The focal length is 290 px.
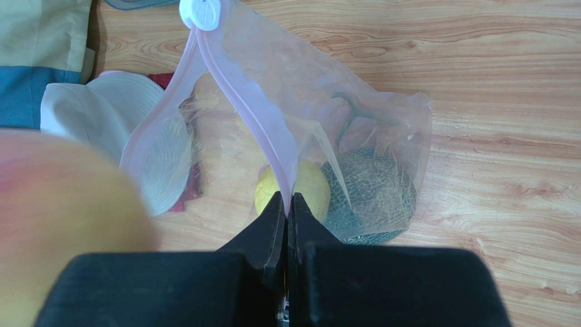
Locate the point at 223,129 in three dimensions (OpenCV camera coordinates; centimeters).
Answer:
(-10.3, -5.4, 47.6)

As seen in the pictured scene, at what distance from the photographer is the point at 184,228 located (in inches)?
21.04

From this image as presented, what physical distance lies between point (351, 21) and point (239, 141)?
0.238 metres

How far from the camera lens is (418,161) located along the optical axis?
14.77 inches

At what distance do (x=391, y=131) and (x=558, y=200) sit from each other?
7.95 inches

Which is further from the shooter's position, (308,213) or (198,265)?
(308,213)

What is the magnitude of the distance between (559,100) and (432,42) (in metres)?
0.151

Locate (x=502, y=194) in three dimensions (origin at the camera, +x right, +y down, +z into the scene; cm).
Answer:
(26.2, 3.9, 35.2)

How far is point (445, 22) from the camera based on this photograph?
1.151 ft

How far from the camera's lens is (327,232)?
92mm

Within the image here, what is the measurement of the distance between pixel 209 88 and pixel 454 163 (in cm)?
36.9

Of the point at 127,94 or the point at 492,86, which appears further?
the point at 127,94

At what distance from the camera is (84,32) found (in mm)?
515

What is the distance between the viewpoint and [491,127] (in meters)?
0.348

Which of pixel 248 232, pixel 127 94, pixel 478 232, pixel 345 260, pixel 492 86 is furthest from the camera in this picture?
pixel 127 94

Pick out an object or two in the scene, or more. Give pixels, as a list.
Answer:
- pink zipper [252,116]

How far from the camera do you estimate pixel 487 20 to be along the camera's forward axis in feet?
1.102

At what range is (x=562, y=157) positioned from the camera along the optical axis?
327 millimetres
